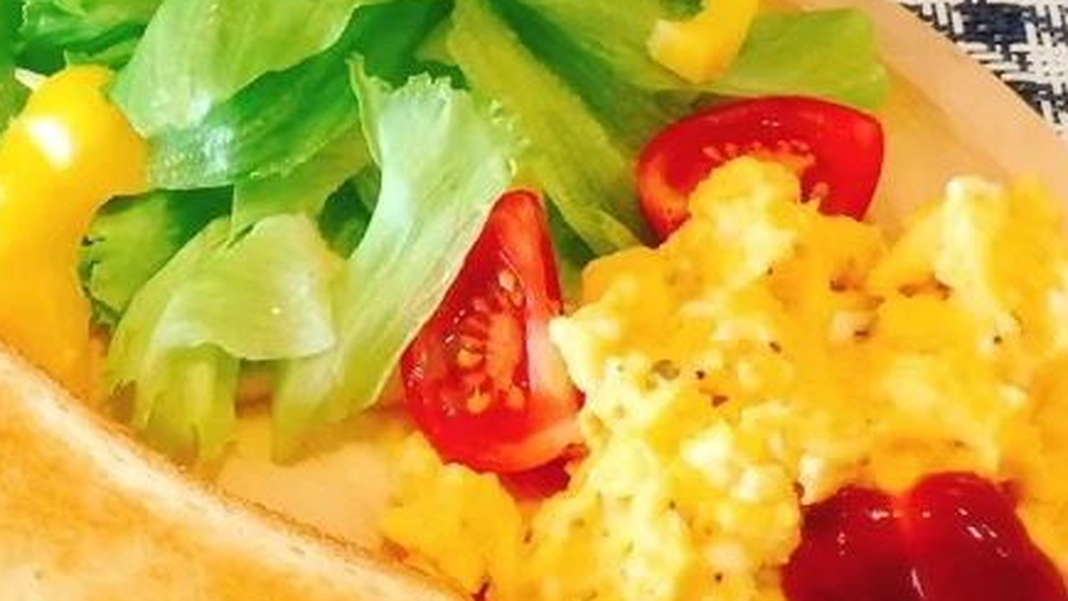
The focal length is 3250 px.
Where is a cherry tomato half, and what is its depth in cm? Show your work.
Position in the image: (498, 353)
Edges: (488, 471), (510, 195)
Size in pixels = √((510 − 488)² + (471 − 195)²) = 277 px
Actual size ≈ 4.2 cm
Distance from the camera = focal length × actual size ÷ size in pixels = 3250 × 4.2 ÷ 277 = 49.3 cm
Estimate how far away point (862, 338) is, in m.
0.491
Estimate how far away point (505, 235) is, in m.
0.504
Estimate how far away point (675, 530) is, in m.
0.458
